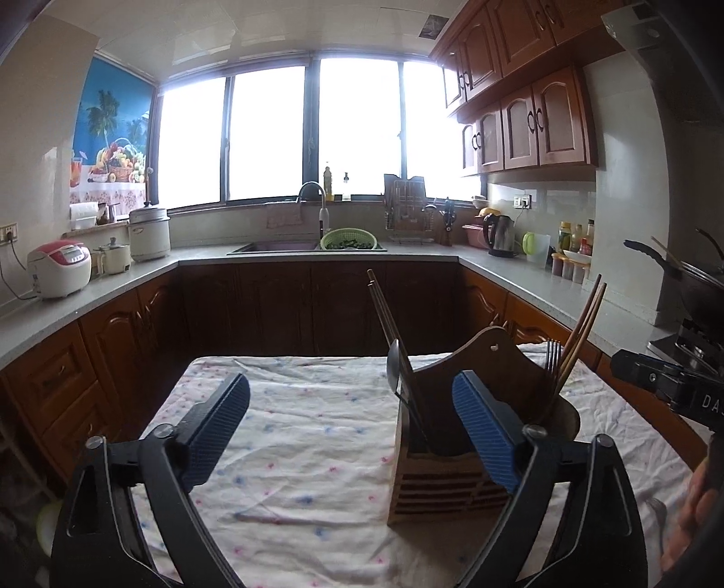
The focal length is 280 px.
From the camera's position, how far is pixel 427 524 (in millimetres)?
194

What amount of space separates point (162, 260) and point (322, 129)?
1401mm

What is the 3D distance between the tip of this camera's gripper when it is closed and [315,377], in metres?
0.333

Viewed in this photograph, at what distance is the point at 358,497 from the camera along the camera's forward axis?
232 millimetres

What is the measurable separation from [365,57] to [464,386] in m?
2.319

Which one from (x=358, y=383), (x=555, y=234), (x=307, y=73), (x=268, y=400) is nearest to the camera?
(x=268, y=400)

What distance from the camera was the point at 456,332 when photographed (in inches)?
50.92

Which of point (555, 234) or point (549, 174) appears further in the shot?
point (555, 234)

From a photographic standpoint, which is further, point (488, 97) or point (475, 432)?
point (488, 97)

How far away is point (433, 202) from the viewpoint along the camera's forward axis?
1.638 m

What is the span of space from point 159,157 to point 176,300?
4.676 feet

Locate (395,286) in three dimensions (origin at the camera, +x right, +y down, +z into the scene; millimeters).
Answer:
(223, -47, 1322)

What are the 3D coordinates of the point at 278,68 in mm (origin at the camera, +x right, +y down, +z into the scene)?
(-535, -1744, 1550)

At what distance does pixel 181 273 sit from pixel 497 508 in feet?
4.967

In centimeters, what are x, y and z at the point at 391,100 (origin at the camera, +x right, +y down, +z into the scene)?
(32.4, -147.1, 169.9)

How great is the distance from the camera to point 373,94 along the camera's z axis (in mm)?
1684

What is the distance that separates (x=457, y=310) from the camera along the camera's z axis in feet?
4.253

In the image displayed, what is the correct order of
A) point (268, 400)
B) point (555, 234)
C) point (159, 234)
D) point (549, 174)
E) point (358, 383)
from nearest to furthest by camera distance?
1. point (268, 400)
2. point (358, 383)
3. point (549, 174)
4. point (555, 234)
5. point (159, 234)

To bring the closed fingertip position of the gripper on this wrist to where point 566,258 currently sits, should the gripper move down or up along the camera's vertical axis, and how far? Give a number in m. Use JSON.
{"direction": "up", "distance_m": 0.195}

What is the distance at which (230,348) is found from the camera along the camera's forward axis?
4.605ft

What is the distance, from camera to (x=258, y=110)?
169.4 cm

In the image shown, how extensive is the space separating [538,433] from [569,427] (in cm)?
15.9

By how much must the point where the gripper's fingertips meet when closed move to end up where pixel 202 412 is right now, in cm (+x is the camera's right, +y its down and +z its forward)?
(-4.5, 0.1, -5.7)

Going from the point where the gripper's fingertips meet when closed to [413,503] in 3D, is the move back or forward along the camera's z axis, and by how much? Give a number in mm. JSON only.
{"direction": "forward", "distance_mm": 52}

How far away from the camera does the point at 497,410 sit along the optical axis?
0.250ft

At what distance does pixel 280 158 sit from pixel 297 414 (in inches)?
75.75

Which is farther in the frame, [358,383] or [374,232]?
[374,232]
